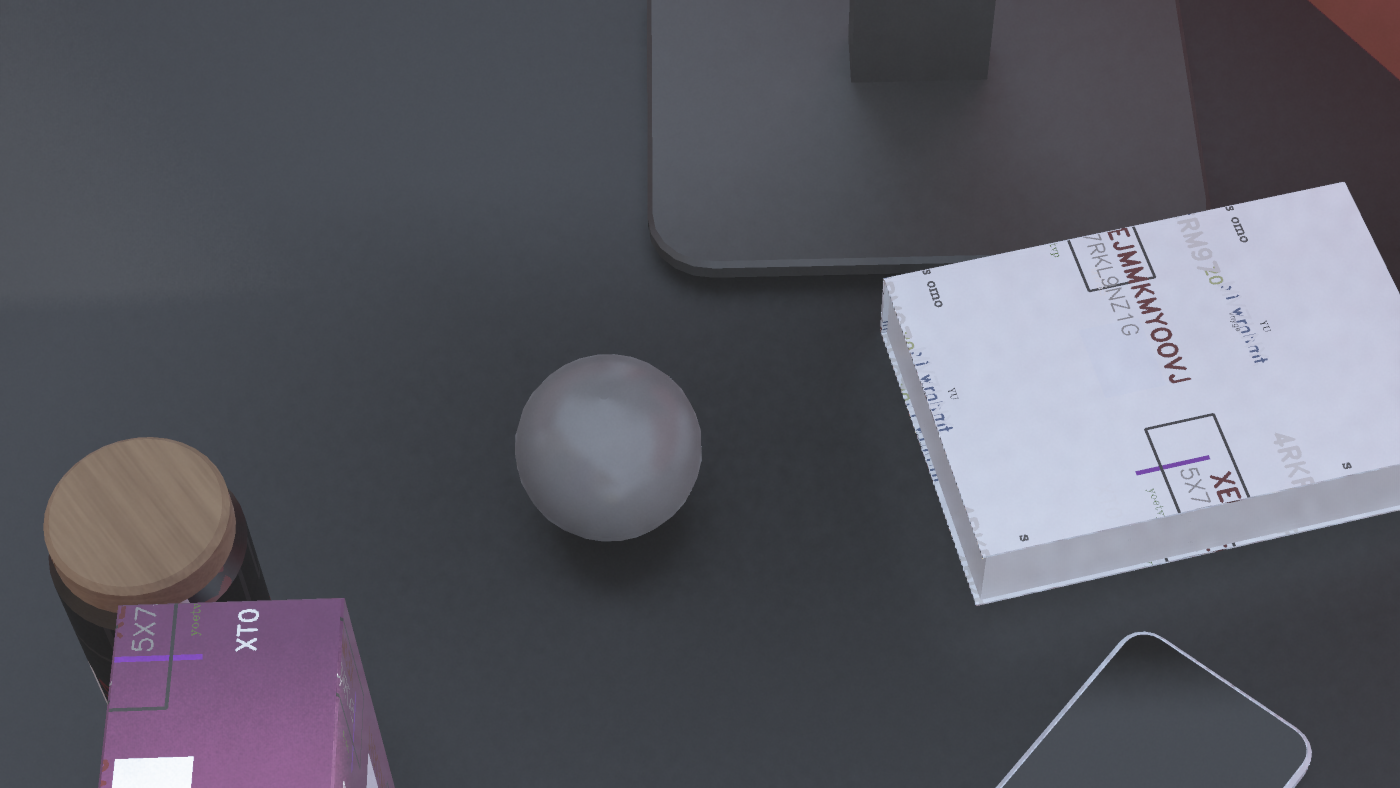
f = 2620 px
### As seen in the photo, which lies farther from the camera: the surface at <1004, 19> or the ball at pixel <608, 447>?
surface at <1004, 19>

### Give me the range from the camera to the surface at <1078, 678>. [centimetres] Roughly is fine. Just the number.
92

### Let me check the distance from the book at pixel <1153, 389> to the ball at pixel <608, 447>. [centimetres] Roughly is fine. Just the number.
20

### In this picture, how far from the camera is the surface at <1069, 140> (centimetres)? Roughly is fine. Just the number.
104

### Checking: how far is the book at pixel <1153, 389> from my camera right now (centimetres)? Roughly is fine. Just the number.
94

